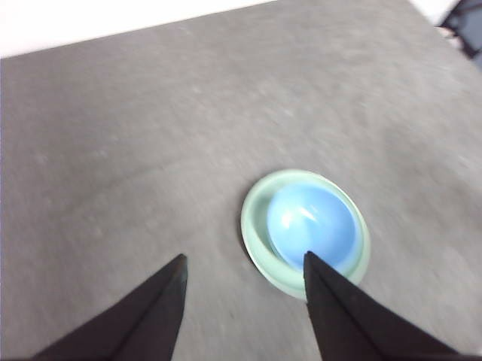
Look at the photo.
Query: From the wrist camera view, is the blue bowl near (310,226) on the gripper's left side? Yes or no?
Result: no
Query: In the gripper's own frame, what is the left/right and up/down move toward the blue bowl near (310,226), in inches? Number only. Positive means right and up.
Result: 3.9, -7.3
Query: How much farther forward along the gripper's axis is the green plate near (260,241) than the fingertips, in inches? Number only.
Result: 13.3
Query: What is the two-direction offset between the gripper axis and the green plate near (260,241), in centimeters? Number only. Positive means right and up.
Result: 1.9, -19.0
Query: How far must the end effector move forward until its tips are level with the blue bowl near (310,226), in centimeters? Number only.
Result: 37.5
